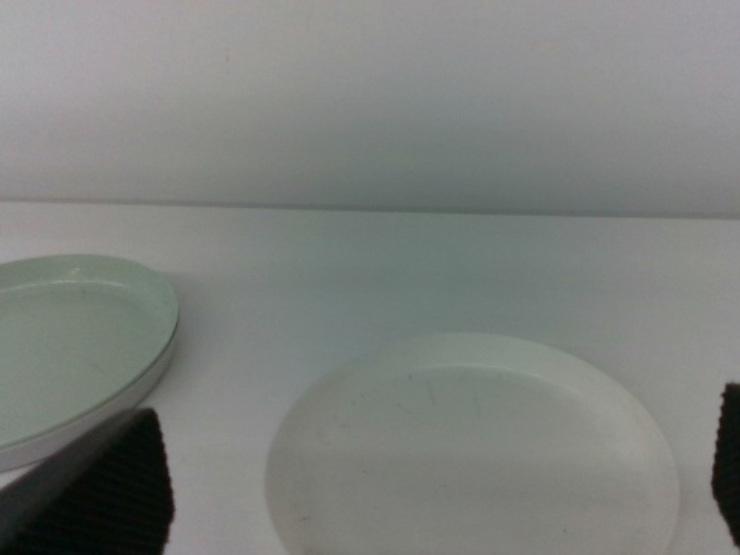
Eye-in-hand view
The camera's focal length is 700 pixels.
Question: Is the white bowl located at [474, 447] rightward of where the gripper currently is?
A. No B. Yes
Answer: B

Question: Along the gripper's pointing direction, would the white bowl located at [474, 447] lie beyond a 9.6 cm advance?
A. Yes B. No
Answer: A

